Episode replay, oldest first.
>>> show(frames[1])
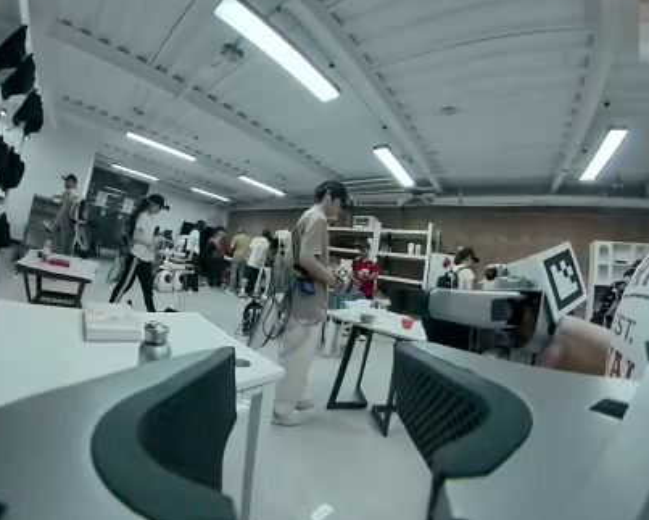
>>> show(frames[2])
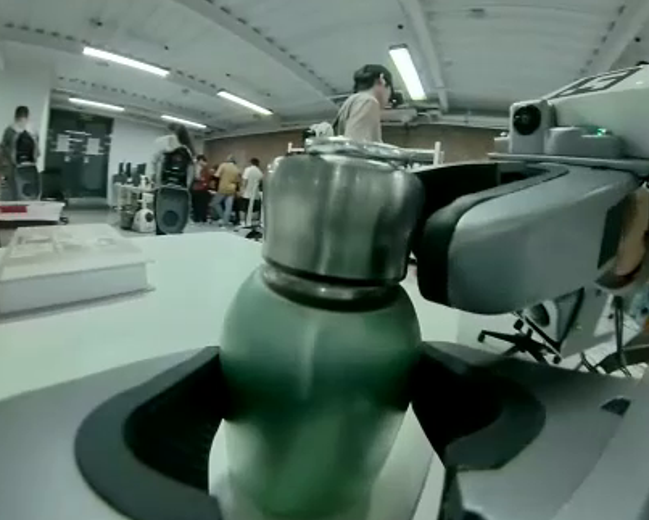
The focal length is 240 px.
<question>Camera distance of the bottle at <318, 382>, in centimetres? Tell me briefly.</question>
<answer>The depth is 8 centimeters.</answer>
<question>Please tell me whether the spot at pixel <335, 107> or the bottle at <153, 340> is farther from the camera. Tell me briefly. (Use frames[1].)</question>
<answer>The farther one is the spot at pixel <335, 107>.</answer>
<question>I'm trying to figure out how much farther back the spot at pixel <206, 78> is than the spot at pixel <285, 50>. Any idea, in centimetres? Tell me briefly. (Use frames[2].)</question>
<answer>80 centimeters more distance.</answer>
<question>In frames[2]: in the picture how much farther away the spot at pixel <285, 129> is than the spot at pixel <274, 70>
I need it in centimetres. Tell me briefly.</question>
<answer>140 centimeters farther.</answer>
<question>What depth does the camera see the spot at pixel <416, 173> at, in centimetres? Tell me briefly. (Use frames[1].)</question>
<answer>Estimated at 378 centimeters.</answer>
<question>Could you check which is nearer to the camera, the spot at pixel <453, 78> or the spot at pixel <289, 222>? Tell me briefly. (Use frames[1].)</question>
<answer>It looks like the spot at pixel <453, 78> is nearer.</answer>
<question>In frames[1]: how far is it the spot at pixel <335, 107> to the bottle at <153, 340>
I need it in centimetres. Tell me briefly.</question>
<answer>Roughly 290 centimeters.</answer>
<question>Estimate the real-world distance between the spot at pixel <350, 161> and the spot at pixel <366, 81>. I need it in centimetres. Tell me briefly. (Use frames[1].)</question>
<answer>About 226 centimeters.</answer>
